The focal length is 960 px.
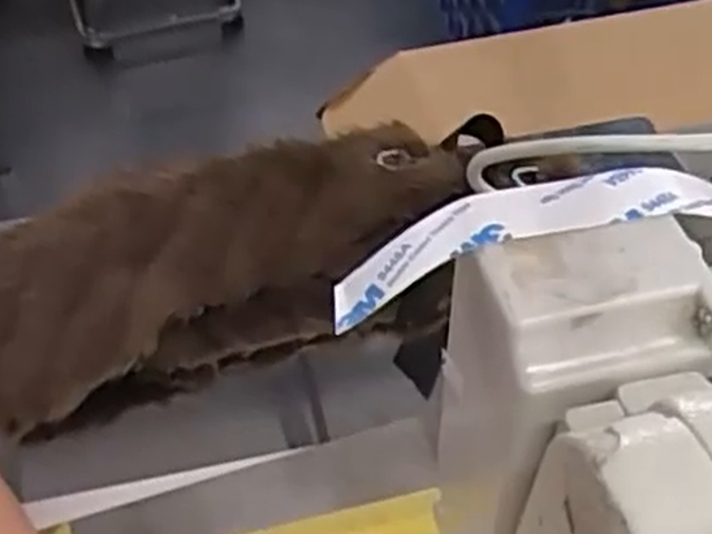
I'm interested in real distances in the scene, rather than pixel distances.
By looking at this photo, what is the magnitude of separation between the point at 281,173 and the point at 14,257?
5.66 inches

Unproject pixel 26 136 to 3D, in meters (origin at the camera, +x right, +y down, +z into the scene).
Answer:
(-0.689, -0.274, 2.018)

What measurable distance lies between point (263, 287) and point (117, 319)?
0.075 meters

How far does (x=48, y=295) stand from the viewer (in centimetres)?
48.0

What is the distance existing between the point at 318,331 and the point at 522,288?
12.19 inches

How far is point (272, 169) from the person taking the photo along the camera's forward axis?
519 millimetres

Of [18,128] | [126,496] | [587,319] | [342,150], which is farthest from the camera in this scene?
[18,128]

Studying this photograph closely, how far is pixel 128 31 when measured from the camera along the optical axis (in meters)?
2.126

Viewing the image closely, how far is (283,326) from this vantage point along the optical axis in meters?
0.493

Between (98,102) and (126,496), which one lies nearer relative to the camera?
(126,496)

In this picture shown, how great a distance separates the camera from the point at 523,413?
19.3cm

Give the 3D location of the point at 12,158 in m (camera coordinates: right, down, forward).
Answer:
(-0.719, -0.227, 2.019)

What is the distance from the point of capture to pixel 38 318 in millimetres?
477

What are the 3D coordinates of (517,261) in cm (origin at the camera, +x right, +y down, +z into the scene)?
(3.3, -0.1, 19.6)

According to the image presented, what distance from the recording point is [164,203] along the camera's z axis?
500 mm

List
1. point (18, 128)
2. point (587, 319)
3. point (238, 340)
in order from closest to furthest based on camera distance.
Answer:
point (587, 319) < point (238, 340) < point (18, 128)

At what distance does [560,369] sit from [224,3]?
2133 mm

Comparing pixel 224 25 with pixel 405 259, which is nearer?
pixel 405 259

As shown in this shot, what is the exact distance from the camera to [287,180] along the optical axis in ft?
1.686

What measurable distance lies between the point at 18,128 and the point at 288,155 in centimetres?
164.5

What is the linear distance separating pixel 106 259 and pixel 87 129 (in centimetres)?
165.6

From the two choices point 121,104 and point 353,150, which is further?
point 121,104

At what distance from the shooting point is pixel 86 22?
6.849 ft
